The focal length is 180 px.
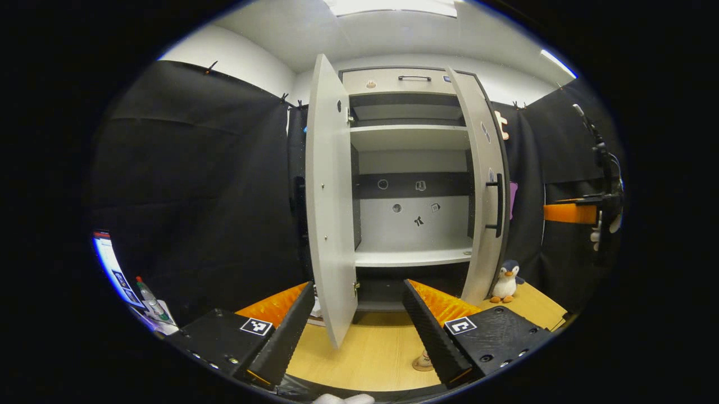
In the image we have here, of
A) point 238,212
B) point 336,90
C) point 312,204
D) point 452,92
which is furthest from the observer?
point 238,212

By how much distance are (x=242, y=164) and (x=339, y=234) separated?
740mm

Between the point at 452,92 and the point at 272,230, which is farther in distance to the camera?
the point at 272,230

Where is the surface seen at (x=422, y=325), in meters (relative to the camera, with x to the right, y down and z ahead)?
(0.043, 0.094, 0.089)

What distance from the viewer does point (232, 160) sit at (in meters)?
0.694

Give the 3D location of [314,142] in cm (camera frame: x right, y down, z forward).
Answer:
(-6.7, -10.6, 24.9)

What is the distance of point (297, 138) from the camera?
1.086 meters

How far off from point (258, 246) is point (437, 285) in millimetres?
903

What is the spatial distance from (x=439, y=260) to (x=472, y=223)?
0.318 metres

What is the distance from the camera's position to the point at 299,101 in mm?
1077

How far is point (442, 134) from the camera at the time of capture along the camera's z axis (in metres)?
0.501

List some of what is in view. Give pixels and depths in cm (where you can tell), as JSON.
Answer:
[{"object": "toy penguin", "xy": [507, 281]}, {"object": "round coaster", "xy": [420, 367]}, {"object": "cabinet shelf", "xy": [413, 256], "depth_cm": 52.2}, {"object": "bench", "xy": [371, 353]}]

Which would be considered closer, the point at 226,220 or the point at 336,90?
the point at 336,90

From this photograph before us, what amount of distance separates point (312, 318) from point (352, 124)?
2.849ft

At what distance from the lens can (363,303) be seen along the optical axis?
1.729 ft

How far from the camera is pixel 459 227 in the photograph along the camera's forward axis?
27.49 inches

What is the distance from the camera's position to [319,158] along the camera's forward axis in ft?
0.885

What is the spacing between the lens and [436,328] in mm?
70
